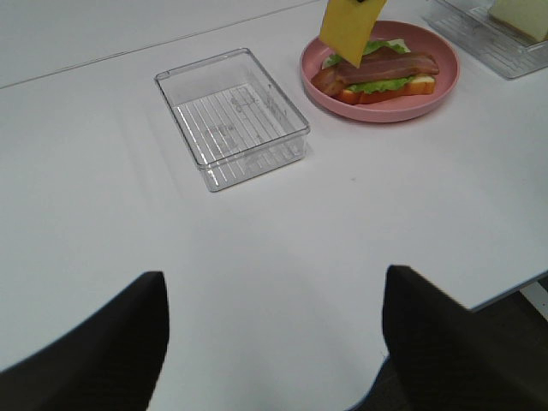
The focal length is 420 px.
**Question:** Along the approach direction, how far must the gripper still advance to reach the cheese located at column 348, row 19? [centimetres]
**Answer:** 42.0 cm

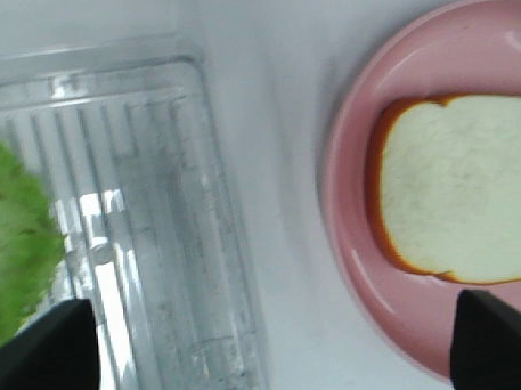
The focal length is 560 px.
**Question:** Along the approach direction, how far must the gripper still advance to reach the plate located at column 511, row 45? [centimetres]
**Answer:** 21.6 cm

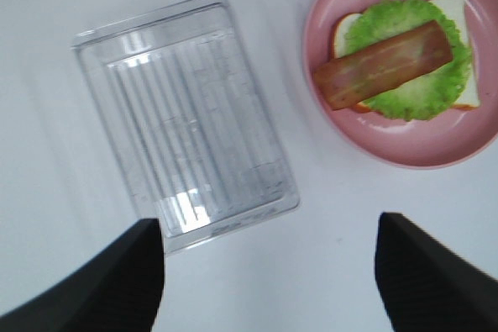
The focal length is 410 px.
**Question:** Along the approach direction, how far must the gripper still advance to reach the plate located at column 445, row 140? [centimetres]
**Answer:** 27.0 cm

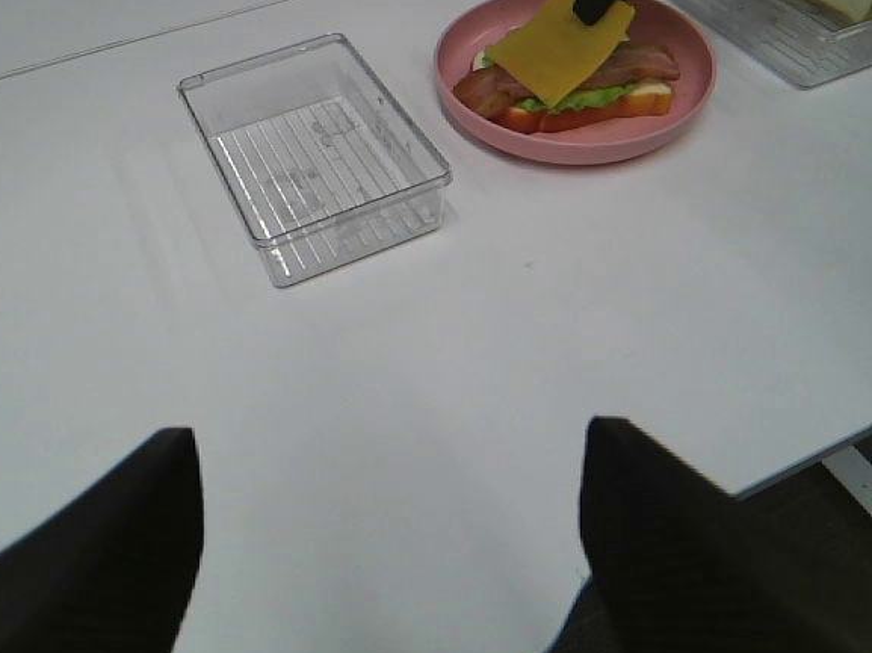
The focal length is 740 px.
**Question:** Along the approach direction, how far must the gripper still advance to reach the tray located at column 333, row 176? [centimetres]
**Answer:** 43.3 cm

